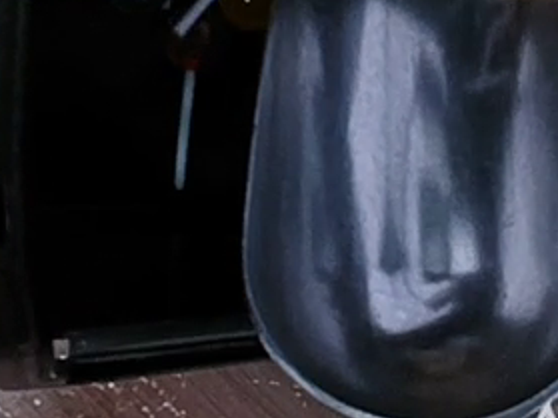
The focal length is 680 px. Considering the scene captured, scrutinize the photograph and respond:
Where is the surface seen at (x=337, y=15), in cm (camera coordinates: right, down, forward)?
(1.0, -3.6, 12.3)

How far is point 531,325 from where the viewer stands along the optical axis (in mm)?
97

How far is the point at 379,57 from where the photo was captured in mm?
121

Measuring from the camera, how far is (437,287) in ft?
0.349

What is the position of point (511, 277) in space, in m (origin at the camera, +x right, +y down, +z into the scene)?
(0.036, 0.011, 0.103)

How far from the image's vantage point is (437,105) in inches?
4.58

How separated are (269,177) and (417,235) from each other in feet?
0.085

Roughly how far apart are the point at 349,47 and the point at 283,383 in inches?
6.50

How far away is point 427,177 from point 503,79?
0.074 feet

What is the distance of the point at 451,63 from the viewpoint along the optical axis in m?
0.117

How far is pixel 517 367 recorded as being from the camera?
94mm

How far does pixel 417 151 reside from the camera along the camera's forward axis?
11.5cm

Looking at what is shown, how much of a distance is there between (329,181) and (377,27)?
3.2cm

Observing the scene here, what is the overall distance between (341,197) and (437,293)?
0.074 feet

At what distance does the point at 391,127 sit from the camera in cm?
11.7

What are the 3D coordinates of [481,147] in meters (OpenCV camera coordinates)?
(0.035, -0.010, 0.112)

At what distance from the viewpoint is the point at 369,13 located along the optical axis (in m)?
0.123
